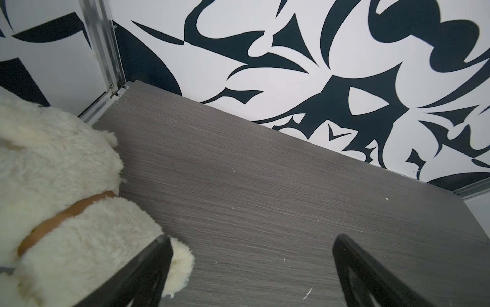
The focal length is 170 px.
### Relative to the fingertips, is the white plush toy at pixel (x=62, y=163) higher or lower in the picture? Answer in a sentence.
In the picture, the white plush toy at pixel (x=62, y=163) appears higher than the fingertips.

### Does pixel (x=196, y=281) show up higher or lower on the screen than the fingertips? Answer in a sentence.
In the frame, pixel (x=196, y=281) appears lower than the fingertips.

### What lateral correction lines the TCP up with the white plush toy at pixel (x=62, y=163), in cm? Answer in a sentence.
The left/right gap between the gripper fingers and the white plush toy at pixel (x=62, y=163) measures 19.8 cm left.

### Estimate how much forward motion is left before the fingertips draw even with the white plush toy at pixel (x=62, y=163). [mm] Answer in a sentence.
The white plush toy at pixel (x=62, y=163) lies ahead of the gripper tips, along the gripper axis, by 92 mm.

